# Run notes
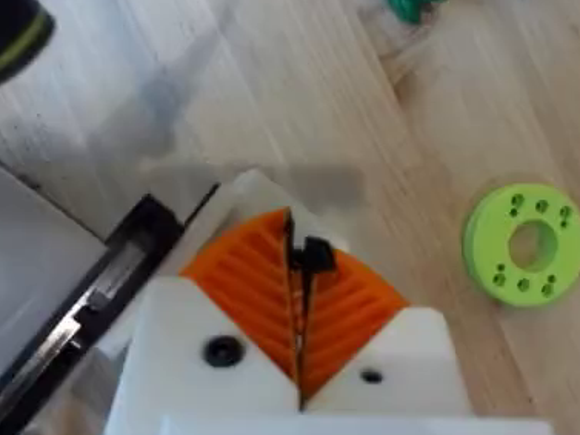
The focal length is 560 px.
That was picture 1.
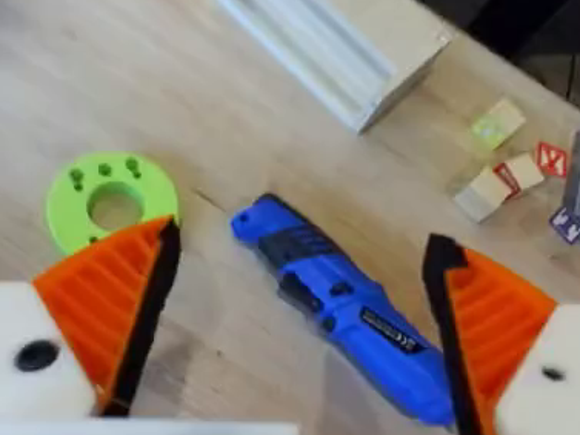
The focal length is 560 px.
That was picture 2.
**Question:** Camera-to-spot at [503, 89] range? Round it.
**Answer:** 22 inches

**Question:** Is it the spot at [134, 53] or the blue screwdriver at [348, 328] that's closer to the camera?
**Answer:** The blue screwdriver at [348, 328]

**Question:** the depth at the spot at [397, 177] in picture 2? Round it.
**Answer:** 19 inches

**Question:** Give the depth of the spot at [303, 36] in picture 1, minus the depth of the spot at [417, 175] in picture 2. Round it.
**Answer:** -4 inches

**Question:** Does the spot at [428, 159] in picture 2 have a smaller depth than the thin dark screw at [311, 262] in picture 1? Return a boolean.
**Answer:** False

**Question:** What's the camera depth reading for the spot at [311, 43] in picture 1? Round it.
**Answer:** 15 inches

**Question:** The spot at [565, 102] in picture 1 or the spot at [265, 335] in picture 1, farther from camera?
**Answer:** The spot at [565, 102] in picture 1

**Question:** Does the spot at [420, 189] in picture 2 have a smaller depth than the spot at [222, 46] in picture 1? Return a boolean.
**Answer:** False

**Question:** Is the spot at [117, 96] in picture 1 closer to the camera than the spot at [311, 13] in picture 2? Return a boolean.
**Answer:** True

